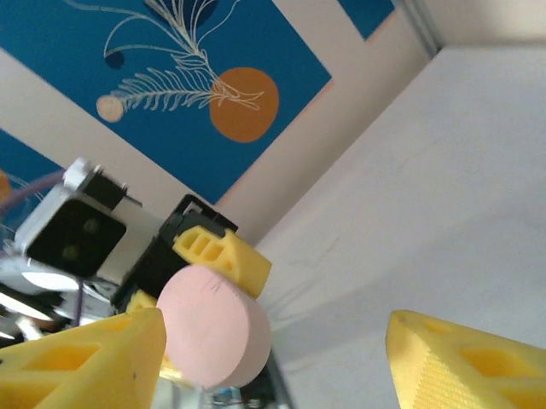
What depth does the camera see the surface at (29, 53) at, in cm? 59.1 cm
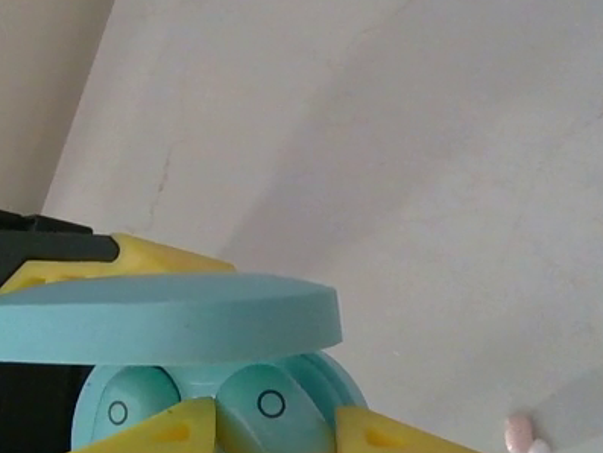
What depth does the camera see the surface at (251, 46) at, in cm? 52.6 cm
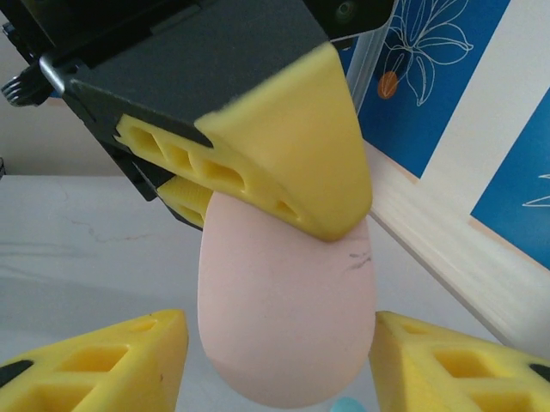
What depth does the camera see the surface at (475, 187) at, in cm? 57.0 cm
